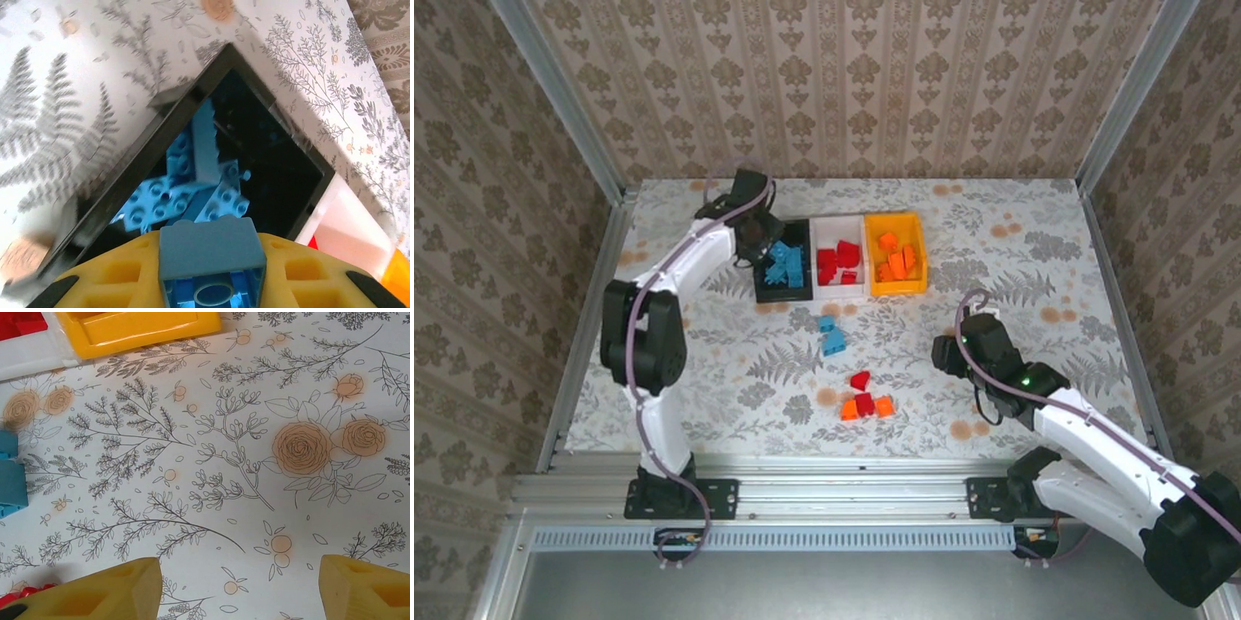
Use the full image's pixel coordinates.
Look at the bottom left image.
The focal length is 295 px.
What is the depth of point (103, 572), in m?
0.079
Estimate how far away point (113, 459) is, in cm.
23.5
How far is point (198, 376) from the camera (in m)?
0.239
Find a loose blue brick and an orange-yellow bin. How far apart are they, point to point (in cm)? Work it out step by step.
Loose blue brick: pixel (7, 481), depth ≈ 23.2 cm
Orange-yellow bin: pixel (144, 319), depth ≈ 21.8 cm
Difference in the image plane ≈ 16.7 cm
Depth difference = 23.2 − 21.8 = 1.4 cm
Distance = √(difference in the image plane² + depth difference²) = √(16.7² + 1.4²) = 16.8 cm
